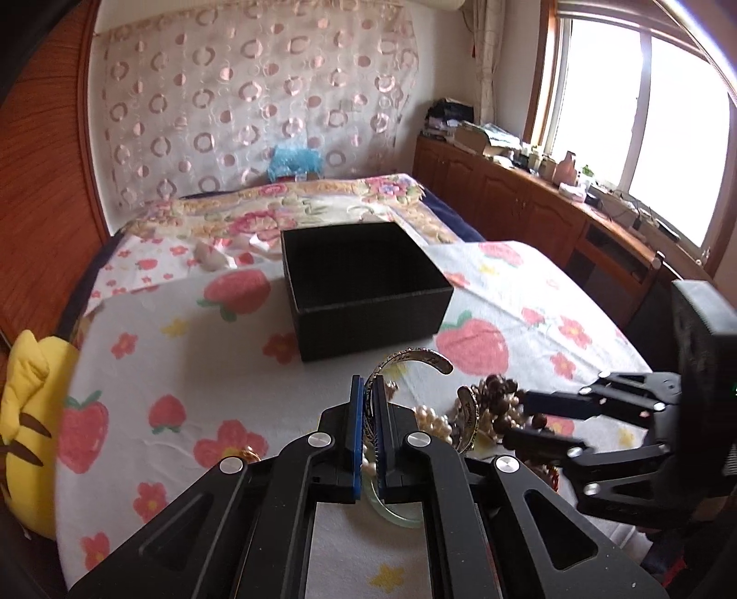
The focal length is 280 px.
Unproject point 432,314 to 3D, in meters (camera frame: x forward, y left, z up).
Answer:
(0.236, -0.054, -0.001)

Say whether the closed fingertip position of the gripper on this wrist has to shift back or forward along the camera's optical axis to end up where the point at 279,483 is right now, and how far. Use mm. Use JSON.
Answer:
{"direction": "back", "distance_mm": 72}

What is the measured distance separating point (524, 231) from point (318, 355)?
150.0 cm

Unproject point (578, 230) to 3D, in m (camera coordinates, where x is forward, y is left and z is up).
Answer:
(1.017, -0.985, 0.391)

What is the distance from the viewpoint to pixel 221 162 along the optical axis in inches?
61.06

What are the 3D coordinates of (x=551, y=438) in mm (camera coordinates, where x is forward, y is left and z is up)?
(127, -106, -72)

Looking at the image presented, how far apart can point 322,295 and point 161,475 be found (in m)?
0.218

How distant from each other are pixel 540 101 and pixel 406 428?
219.4 centimetres

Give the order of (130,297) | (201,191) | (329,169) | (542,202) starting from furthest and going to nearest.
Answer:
(329,169) → (201,191) → (542,202) → (130,297)

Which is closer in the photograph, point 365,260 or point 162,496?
point 162,496

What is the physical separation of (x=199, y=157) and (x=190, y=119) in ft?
0.964

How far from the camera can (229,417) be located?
0.179m

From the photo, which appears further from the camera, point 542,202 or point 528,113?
point 528,113

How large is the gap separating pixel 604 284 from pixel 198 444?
1863 millimetres

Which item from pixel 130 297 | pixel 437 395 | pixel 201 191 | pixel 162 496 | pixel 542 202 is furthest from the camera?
pixel 201 191

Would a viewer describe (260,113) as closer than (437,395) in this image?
No

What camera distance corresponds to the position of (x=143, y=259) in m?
0.687

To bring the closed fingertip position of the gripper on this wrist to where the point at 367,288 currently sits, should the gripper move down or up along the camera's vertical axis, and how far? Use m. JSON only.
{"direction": "up", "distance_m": 0.060}

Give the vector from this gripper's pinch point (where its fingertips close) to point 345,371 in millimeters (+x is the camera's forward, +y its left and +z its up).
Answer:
(93, 18, -12)

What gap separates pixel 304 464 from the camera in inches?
2.66

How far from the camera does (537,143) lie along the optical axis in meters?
1.462

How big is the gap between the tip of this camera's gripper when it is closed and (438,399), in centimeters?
10.3

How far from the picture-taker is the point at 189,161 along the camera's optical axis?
1.435m

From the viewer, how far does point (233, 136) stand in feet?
4.820

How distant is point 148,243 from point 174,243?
0.108 meters

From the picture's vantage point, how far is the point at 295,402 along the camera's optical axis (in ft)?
0.647

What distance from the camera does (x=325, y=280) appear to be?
29.0 cm
